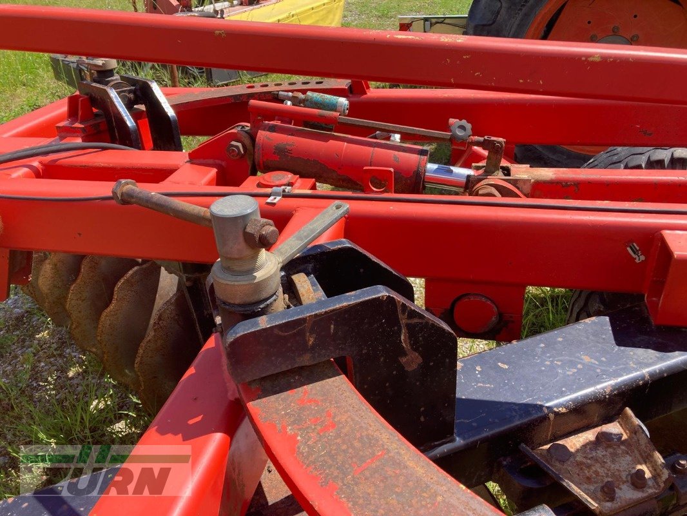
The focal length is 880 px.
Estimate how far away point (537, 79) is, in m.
1.684
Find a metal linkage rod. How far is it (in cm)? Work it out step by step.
Pixel: (159, 203)
Opposite edges: (113, 187), (211, 220)
Size in pixels = sqrt((211 - 113)^2 + (220 - 187)^2) = 103 px
Actual size: about 17.0 cm
Depth = focal length * actual size / size in pixels = 880 * 17.0 / 103 = 145.2 cm
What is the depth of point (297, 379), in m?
1.296
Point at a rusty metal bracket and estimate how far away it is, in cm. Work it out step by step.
Pixel: (372, 348)
Opposite edges: (238, 323), (455, 381)
Size in pixels = sqrt((455 - 238)^2 + (381 - 323)^2) = 225 px
Actual size: about 34.0 cm
Depth = focal length * actual size / size in pixels = 880 * 34.0 / 225 = 133.0 cm
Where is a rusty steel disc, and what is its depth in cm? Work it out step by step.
Pixel: (132, 318)
Opposite edges: (111, 374), (154, 263)
Size in pixels = sqrt((154 - 111)^2 + (374 - 263)^2) = 119 px
Actual size: about 33.7 cm
Depth = focal length * actual size / size in pixels = 880 * 33.7 / 119 = 249.2 cm
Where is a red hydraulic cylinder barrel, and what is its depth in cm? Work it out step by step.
Pixel: (337, 157)
Opposite edges: (255, 145), (425, 168)
Size in pixels = sqrt((425 - 255)^2 + (168 - 145)^2) = 172 px
Actual size: about 43.5 cm
Depth = focal length * actual size / size in pixels = 880 * 43.5 / 172 = 222.6 cm
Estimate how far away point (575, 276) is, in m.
1.810
